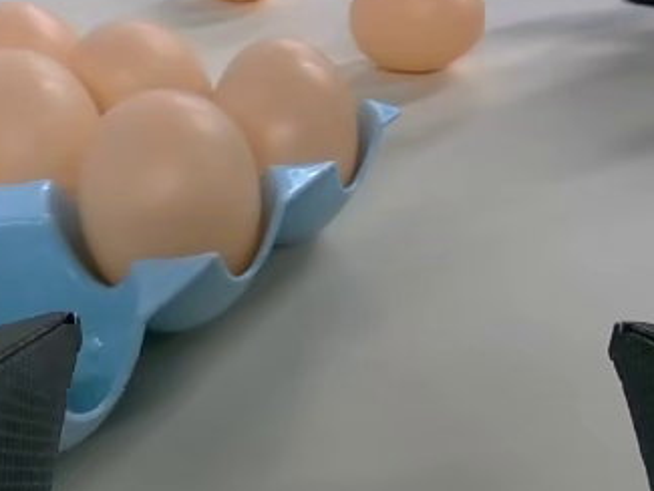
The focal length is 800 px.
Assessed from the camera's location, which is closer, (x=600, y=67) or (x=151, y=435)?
(x=151, y=435)

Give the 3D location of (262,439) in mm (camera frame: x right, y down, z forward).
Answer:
(-15, 43, 175)

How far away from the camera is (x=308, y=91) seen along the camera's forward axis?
8.38 inches

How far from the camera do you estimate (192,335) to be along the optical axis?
0.669ft

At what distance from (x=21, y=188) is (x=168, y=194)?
0.120 ft

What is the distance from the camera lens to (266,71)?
8.44 inches

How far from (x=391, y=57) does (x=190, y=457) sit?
0.20m

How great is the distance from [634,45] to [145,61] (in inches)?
8.74

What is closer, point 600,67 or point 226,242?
point 226,242

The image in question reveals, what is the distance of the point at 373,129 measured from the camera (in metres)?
0.22

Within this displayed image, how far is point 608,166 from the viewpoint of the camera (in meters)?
0.27

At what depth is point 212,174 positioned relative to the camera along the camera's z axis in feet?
0.58

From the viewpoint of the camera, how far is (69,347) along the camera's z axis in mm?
100

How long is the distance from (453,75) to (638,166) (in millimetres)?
90

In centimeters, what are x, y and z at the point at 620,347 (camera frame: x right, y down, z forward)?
(3.8, 1.3, 10.3)

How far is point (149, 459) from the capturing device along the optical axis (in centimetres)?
17.1

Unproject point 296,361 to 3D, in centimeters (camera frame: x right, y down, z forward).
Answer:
(-0.8, 2.9, 19.5)

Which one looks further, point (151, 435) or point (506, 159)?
point (506, 159)

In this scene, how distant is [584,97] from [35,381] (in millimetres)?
266

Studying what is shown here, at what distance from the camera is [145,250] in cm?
17.1

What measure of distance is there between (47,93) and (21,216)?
0.128 feet
